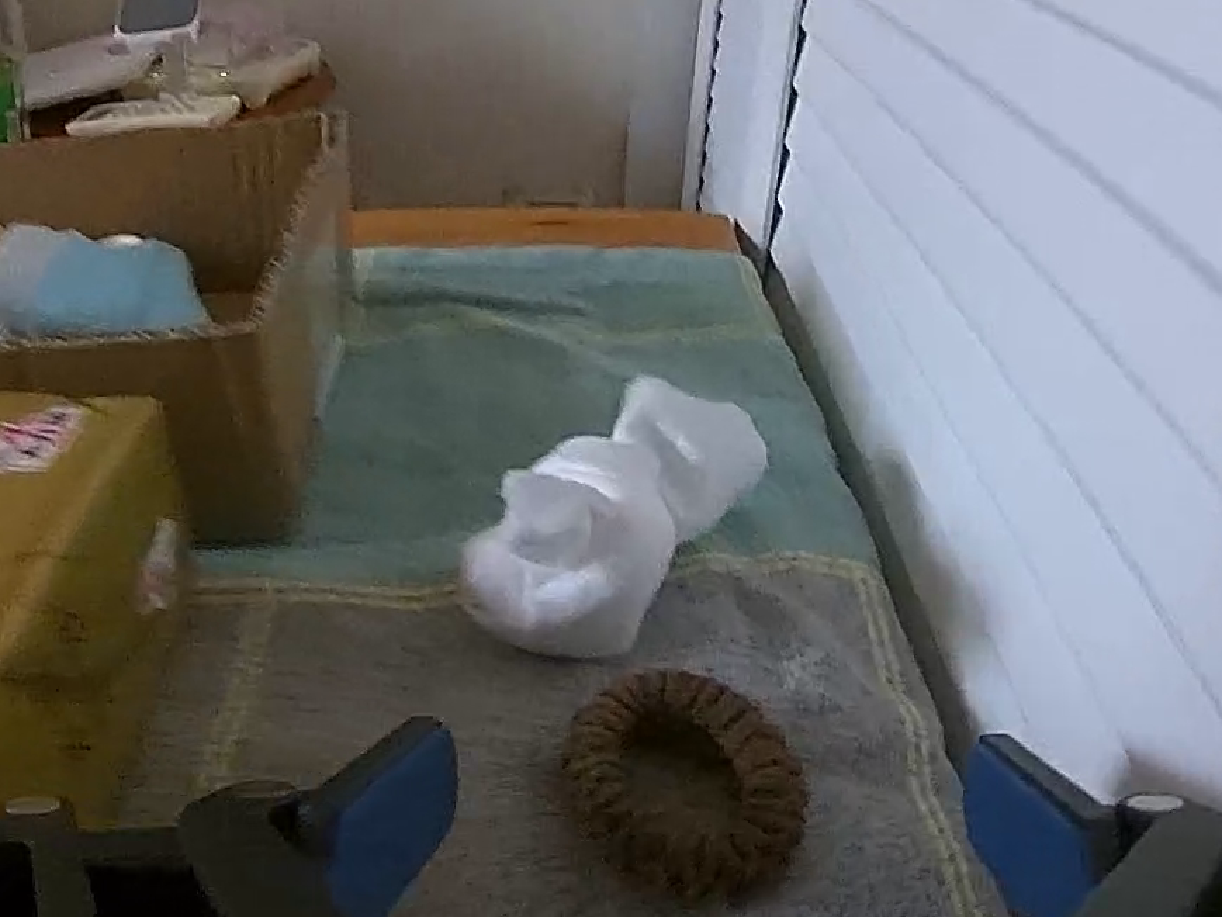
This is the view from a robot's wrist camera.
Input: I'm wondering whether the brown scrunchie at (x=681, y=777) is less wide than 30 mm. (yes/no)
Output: No.
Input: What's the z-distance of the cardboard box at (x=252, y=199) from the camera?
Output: Roughly 319 mm.
